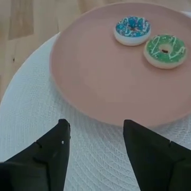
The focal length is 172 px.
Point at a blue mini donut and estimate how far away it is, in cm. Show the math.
Location: (132, 28)
Opposite edges: (113, 31), (150, 31)
Span in pixels = 150 - 113 = 37 px
Physical span: about 4.8 cm
Depth = focal length * physical span / span in pixels = 172 * 4.8 / 37 = 22.3 cm
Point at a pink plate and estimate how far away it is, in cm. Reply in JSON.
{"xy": [133, 75], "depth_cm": 21.5}
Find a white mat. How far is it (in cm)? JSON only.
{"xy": [33, 133], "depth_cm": 20.0}
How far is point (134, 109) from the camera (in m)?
0.191
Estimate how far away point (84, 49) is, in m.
0.244
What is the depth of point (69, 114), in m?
0.206
